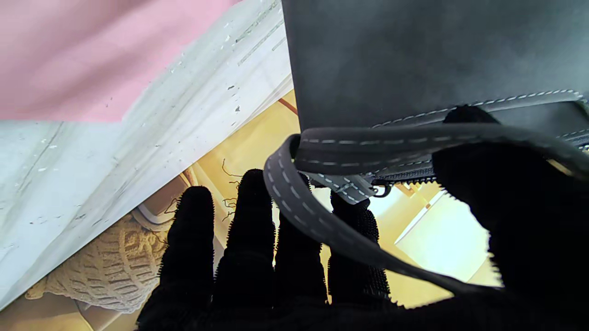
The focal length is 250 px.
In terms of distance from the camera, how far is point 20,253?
1.015ft

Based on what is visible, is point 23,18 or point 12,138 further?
point 12,138

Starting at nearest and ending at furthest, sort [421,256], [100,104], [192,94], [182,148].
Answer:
[100,104]
[192,94]
[182,148]
[421,256]

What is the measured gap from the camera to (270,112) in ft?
1.88

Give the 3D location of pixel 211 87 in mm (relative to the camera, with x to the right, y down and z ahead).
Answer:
(-100, -96, 310)

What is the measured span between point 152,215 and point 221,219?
0.14m

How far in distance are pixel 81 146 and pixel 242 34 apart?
18.7cm

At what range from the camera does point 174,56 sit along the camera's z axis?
0.705ft

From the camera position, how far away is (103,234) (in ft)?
1.56

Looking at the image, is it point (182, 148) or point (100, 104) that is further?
point (182, 148)

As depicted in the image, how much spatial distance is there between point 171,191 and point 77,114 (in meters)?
0.34

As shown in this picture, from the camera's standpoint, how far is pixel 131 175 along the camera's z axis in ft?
1.17

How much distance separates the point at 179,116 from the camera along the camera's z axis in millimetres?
311

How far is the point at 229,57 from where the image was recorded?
28.0 cm

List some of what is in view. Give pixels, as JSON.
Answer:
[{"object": "strap", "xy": [318, 215]}]

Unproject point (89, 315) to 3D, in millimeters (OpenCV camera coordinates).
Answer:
(-358, 263, 435)

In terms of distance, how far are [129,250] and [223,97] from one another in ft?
1.14

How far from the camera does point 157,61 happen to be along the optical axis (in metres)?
0.20
